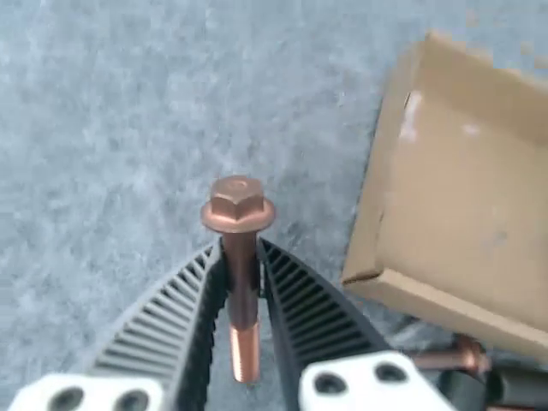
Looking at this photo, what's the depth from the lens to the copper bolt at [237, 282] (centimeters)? About 12.1cm.
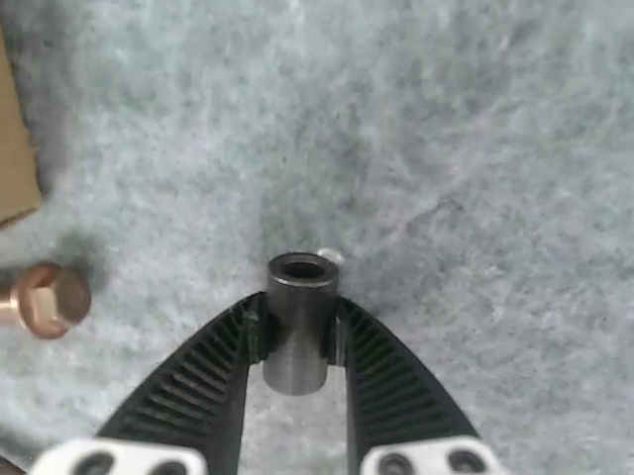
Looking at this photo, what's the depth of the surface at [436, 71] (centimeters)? About 10.6cm.
